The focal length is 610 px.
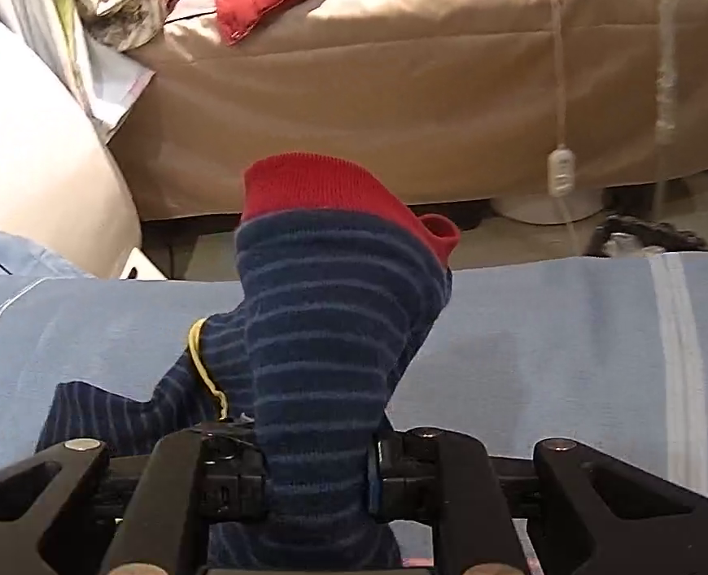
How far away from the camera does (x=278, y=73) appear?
3.319 ft

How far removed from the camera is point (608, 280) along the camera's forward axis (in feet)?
1.307

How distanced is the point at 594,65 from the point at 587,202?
0.348m

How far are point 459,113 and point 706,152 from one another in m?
0.493

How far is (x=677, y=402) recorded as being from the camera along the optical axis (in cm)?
31.4

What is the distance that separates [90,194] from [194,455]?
1.082 m

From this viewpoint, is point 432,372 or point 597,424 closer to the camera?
point 597,424

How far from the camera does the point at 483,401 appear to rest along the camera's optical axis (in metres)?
0.354

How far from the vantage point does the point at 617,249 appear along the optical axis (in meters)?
0.854

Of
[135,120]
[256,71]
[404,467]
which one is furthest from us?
[135,120]

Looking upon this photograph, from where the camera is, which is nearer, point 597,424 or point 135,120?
point 597,424

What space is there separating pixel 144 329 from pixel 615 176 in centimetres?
89.8

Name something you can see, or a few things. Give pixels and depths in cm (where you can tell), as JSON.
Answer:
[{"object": "tan-covered bed", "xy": [441, 67], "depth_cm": 93.2}, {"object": "garment", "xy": [327, 344]}, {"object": "red cuff", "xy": [319, 193]}]

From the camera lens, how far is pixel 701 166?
3.338ft

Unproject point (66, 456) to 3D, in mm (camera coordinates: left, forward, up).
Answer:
(42, 79, -25)

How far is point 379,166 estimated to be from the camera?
1133 mm

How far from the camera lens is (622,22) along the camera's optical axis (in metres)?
0.791

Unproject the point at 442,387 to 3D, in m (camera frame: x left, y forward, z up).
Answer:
(-0.055, 0.367, -0.062)
